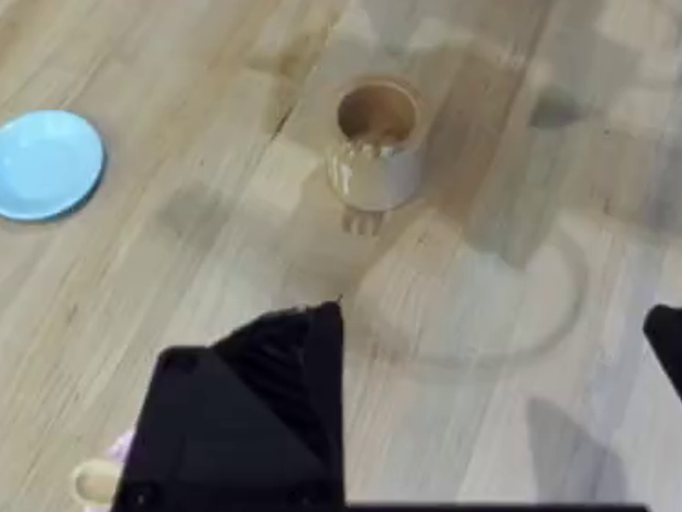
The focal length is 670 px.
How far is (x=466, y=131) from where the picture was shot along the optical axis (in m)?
0.433

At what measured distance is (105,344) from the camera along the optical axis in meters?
0.375

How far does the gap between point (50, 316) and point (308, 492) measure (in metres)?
0.320

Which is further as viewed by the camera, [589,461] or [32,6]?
[32,6]

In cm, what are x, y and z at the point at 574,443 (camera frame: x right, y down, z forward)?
(12.2, 9.8, 34.5)

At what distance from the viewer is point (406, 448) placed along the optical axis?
346 mm

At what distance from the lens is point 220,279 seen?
1.283 feet

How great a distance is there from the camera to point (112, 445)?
35.1 centimetres

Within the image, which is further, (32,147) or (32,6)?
(32,6)

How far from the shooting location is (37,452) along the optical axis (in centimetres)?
35.0

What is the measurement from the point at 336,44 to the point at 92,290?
0.760ft

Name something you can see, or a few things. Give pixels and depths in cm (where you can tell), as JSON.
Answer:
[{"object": "light-blue plate", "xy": [41, 162], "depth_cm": 42.6}, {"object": "tan cup", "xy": [373, 140]}]

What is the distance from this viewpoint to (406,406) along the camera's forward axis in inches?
14.00

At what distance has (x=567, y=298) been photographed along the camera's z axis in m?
0.381

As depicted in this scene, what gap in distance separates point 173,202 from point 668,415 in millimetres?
307

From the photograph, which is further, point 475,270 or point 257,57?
point 257,57

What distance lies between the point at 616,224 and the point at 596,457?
14.0 centimetres

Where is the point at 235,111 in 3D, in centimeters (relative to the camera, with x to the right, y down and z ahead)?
(-7.0, -9.6, 44.4)
